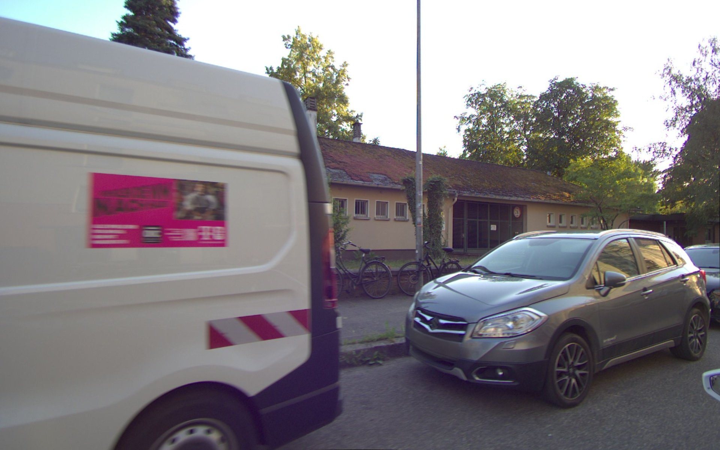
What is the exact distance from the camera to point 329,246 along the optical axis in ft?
7.27

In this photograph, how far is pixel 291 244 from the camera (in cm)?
215

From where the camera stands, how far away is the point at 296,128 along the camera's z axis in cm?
223

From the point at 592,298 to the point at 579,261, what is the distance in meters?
0.39

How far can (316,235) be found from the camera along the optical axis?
222cm

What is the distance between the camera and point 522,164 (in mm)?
34009

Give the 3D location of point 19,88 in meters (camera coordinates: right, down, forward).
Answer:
(-1.49, -0.58, 1.60)

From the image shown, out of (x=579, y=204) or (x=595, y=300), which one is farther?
(x=579, y=204)

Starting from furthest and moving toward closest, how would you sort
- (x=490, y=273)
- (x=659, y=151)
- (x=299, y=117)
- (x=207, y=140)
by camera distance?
(x=659, y=151)
(x=490, y=273)
(x=299, y=117)
(x=207, y=140)

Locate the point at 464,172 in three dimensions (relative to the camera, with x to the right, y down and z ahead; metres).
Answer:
(6.15, -3.23, 22.38)

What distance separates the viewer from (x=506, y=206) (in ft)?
76.9

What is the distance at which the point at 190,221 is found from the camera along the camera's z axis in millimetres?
1881

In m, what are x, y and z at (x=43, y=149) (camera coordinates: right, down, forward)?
(-1.41, -0.33, 1.63)

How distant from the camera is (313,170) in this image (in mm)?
2178

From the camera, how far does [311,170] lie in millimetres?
2184

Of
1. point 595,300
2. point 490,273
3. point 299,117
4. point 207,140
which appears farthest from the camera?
point 490,273

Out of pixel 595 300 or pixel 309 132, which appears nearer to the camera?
pixel 309 132

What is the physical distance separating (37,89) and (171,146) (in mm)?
562

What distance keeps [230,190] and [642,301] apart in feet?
14.5

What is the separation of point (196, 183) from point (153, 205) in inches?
9.0

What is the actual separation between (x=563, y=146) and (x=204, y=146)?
34283 millimetres

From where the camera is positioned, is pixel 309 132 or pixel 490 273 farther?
pixel 490 273

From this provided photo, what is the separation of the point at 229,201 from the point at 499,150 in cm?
4067
